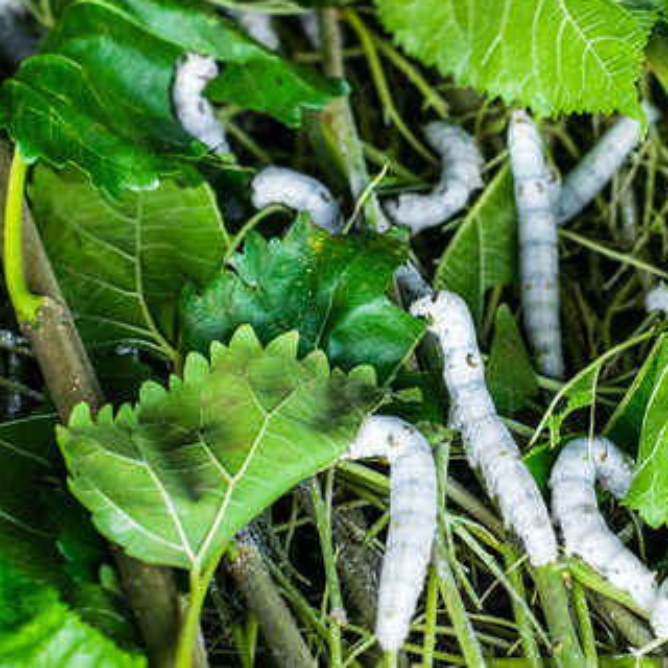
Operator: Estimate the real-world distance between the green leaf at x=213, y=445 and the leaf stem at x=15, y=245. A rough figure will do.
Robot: 7 cm
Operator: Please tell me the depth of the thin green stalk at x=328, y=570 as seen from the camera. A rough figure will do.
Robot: 28 cm
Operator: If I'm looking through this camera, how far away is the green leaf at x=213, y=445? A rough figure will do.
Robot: 27 cm
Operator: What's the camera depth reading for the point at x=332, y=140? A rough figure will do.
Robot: 35 cm
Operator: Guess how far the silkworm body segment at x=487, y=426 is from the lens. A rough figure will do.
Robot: 29 cm
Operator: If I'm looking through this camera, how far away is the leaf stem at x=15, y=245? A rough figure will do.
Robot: 29 cm
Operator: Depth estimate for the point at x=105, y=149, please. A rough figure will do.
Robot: 30 cm
